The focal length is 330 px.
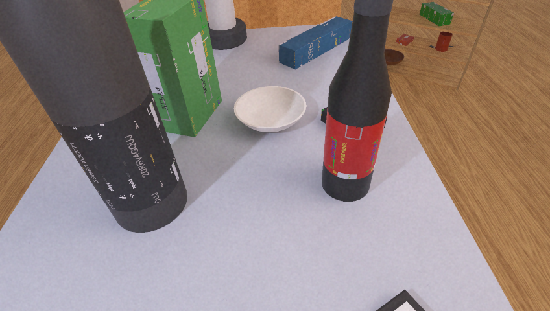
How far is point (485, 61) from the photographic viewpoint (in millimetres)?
2229

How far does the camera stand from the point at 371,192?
1.326 feet

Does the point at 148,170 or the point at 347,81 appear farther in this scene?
the point at 148,170

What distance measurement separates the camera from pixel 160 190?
349mm

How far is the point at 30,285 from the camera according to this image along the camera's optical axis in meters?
0.336

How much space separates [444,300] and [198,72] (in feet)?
1.327

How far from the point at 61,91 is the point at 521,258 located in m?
1.483

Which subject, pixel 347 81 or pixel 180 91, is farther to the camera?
pixel 180 91

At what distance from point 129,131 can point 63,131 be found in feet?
0.172

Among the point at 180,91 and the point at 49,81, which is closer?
the point at 49,81

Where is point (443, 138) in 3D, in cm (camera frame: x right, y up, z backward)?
(86.7, 8.8, -168.6)

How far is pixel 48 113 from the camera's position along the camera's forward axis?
27.0cm

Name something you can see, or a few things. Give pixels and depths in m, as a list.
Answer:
- box (314,42): 0.631 m
- bowl (270,108): 0.534 m
- bottle (358,105): 0.300 m

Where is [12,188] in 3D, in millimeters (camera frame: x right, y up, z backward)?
(-1251, -156, -1566)

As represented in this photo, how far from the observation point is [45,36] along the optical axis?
218mm

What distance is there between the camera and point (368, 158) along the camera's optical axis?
0.349 meters

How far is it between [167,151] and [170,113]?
0.148 m

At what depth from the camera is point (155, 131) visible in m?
0.318
